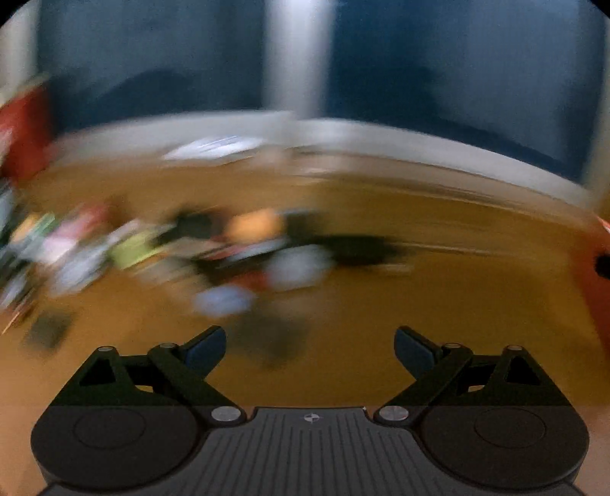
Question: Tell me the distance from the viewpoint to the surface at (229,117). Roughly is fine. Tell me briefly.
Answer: Looking through the camera, the surface at (229,117) is about 41 cm away.

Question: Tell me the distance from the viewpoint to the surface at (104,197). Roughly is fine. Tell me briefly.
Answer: Looking through the camera, the surface at (104,197) is about 35 cm away.

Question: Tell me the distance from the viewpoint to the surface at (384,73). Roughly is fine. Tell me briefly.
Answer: Looking through the camera, the surface at (384,73) is about 34 cm away.

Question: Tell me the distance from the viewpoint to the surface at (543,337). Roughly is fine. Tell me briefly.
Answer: Looking through the camera, the surface at (543,337) is about 27 cm away.

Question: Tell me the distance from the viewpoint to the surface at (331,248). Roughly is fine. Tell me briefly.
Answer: Looking through the camera, the surface at (331,248) is about 35 cm away.

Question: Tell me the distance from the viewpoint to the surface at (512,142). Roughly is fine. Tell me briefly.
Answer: Looking through the camera, the surface at (512,142) is about 38 cm away.

